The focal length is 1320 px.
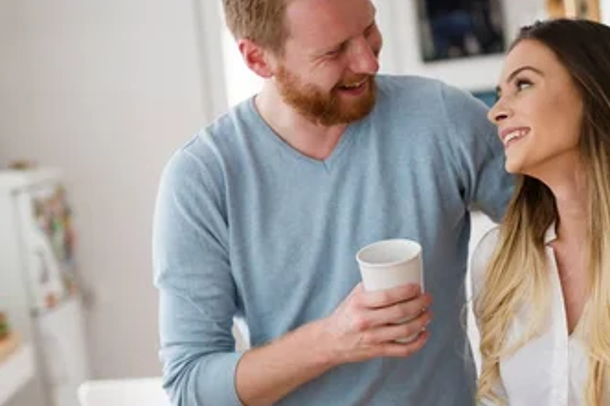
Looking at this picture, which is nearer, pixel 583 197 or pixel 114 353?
pixel 583 197

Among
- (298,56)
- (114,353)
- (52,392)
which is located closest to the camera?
(298,56)

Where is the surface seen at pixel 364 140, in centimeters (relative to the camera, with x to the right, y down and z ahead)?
(9, -9, 194)

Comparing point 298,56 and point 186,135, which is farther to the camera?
point 186,135

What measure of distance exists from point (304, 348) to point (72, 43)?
381cm

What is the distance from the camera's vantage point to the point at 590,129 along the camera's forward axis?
5.26 ft

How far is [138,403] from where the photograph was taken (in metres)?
3.41

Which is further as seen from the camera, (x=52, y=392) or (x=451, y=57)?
(x=451, y=57)

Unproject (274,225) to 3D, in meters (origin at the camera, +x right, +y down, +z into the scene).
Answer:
(-0.04, 0.03, 1.91)

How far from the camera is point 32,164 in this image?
207 inches

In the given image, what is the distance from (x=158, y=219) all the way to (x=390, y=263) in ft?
1.70

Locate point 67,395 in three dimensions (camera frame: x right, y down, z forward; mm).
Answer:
(-807, 656, 4531)

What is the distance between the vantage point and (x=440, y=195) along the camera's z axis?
1.93 meters

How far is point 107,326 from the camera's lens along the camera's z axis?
5.27 metres

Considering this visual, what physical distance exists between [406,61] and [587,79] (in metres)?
3.75

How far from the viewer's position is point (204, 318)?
6.17ft

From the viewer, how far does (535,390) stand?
1.59 metres

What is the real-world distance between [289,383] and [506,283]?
315mm

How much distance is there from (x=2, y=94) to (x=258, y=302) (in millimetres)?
3571

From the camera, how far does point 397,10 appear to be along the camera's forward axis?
5.32 metres

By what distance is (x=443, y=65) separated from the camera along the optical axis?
5.31 meters

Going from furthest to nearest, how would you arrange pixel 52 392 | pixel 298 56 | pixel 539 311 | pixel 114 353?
pixel 114 353, pixel 52 392, pixel 298 56, pixel 539 311

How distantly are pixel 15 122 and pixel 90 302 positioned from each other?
763 millimetres
